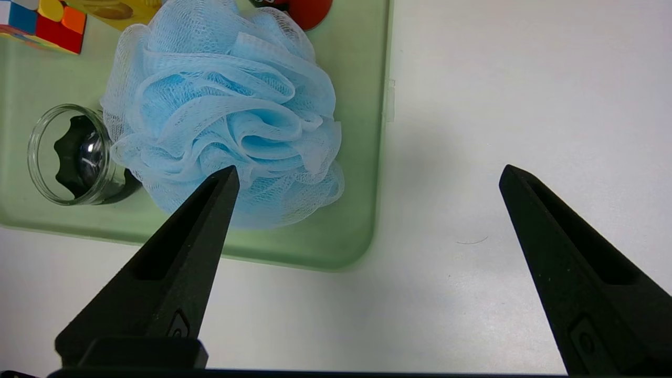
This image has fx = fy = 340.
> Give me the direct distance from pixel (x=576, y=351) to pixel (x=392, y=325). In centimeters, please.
17.0cm
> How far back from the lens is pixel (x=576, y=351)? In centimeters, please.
8.3cm
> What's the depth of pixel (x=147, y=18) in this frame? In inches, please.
10.2in
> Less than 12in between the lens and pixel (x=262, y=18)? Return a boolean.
true
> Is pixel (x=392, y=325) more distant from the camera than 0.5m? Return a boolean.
false
